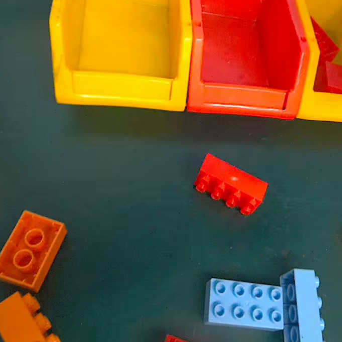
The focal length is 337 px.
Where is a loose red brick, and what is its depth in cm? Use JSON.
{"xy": [230, 184], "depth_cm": 31.0}
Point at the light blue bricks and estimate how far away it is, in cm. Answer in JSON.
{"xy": [243, 303], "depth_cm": 27.8}
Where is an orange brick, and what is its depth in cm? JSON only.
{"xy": [21, 324], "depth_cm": 22.5}
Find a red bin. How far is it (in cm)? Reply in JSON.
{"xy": [238, 101], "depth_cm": 34.7}
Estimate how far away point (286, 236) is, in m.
0.336
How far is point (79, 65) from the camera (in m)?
0.355
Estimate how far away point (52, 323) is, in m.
0.255
